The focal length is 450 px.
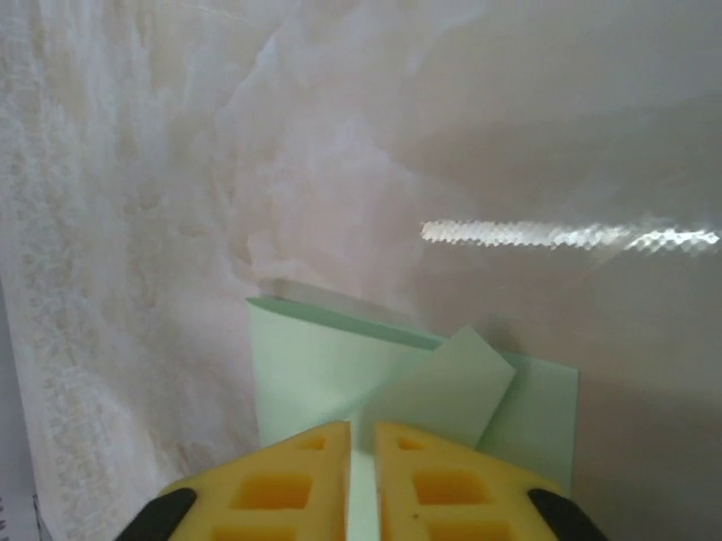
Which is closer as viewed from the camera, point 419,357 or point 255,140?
point 419,357

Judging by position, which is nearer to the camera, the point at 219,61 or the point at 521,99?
the point at 521,99

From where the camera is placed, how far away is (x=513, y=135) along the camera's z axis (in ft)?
0.24

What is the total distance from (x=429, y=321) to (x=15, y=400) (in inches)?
25.29

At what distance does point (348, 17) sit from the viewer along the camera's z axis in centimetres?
9.5

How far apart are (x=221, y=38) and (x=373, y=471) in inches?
4.95

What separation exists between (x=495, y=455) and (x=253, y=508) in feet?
0.15

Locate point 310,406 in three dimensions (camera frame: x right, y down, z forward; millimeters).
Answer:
(-13, 35, 117)

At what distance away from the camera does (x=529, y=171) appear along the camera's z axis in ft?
0.24

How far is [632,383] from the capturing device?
6.7cm

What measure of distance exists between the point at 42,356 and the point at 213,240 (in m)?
0.35

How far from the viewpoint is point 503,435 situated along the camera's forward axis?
83 mm

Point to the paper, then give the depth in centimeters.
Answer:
[305,361], 11.5 centimeters

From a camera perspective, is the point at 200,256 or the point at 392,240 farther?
the point at 200,256

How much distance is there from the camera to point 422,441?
0.08 metres

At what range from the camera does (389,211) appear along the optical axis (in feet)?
0.31

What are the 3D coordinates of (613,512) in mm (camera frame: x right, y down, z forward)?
(41, 39, 72)

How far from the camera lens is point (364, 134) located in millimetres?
97
